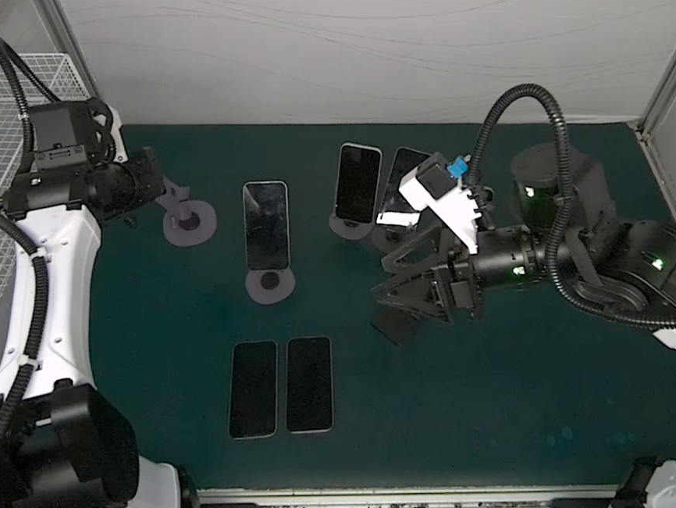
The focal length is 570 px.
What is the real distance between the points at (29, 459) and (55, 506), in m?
0.041
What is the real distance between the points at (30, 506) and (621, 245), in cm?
50.4
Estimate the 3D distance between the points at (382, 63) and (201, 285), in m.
0.550
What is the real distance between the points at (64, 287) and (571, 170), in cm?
42.8
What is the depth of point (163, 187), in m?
0.714
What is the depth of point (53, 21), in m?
1.028
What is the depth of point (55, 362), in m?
0.431
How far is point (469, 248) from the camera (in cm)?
52.3
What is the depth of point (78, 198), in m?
0.530
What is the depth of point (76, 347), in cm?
45.1
